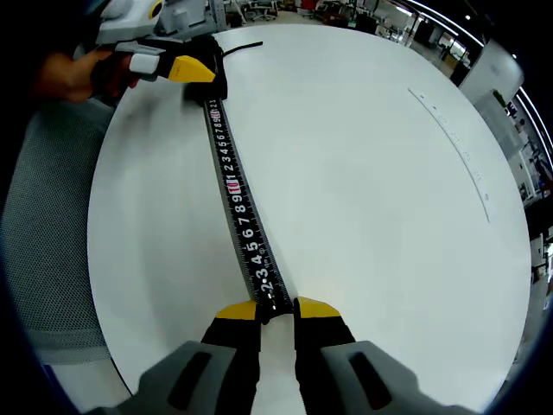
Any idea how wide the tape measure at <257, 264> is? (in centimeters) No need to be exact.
2
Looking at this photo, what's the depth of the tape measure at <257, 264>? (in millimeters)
117
